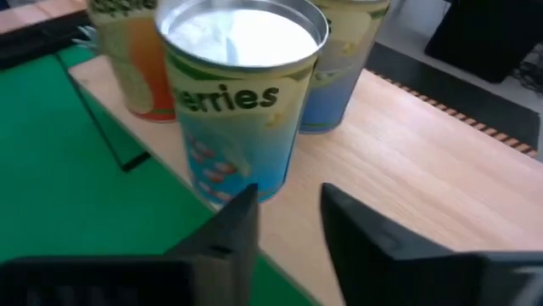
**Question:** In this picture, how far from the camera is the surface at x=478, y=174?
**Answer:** That's 212 millimeters.

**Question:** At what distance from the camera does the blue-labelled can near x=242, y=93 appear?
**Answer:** Roughly 99 millimeters from the viewpoint.

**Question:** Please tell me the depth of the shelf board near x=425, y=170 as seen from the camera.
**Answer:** Its depth is about 212 millimeters.

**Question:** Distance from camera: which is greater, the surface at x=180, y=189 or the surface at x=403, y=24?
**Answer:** It would be the surface at x=403, y=24.

